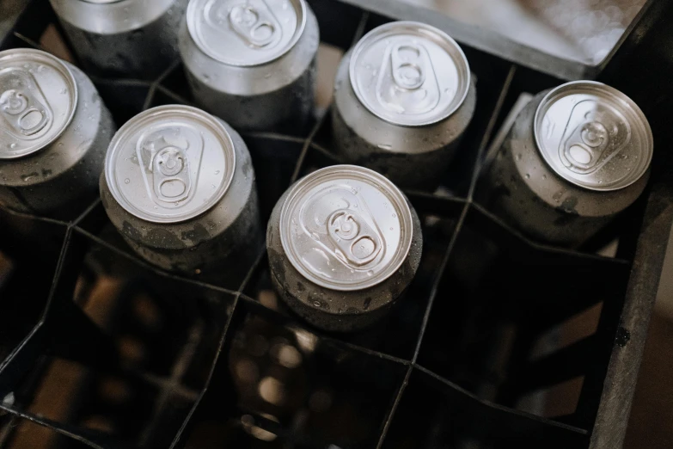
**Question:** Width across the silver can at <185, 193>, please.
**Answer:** about 6.4 cm

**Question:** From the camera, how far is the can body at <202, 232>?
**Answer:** about 27.9 cm

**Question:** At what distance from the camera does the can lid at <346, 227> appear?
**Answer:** about 27.6 cm

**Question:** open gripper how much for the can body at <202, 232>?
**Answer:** about 5.7 cm

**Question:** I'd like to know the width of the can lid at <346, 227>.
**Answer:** about 5.3 cm

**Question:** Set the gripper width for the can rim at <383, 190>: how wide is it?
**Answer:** about 5.5 cm

